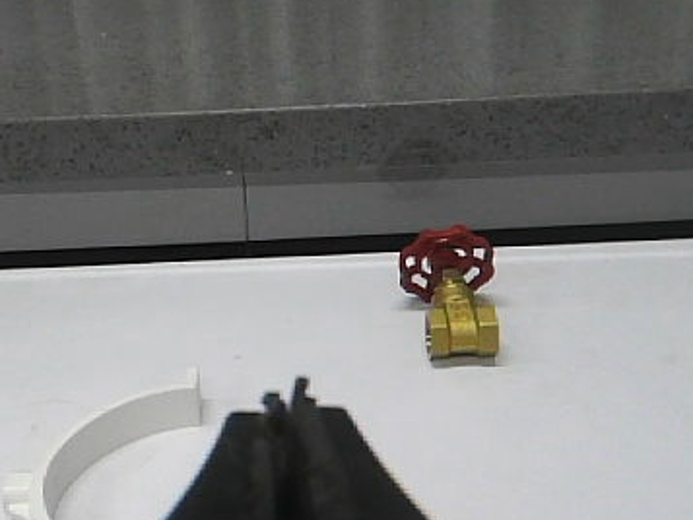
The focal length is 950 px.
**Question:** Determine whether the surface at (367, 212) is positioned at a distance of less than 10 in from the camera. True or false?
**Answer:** False.

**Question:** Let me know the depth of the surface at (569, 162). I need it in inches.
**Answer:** 22.9

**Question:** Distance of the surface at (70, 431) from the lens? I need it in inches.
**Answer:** 16.0

